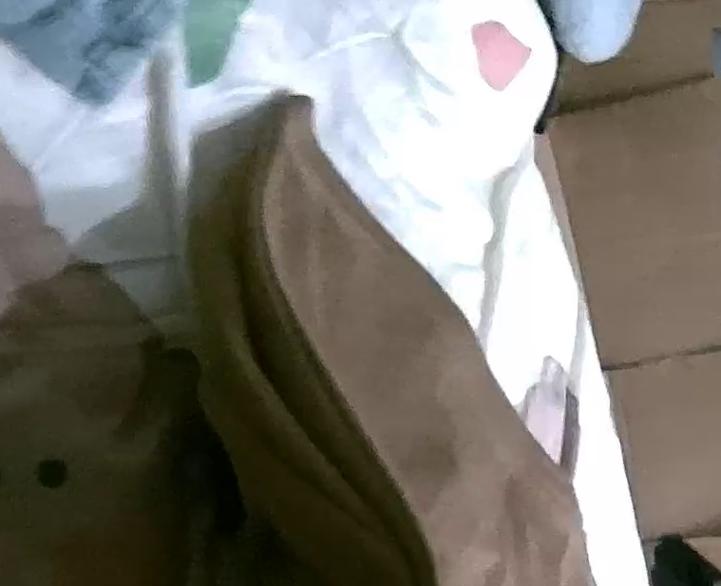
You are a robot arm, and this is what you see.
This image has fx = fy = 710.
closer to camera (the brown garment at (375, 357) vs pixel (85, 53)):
pixel (85, 53)
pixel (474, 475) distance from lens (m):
0.40
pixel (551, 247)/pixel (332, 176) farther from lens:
pixel (551, 247)
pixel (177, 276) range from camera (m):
0.28
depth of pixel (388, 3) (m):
0.44
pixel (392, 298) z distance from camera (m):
0.37
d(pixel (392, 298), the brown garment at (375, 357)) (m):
0.04
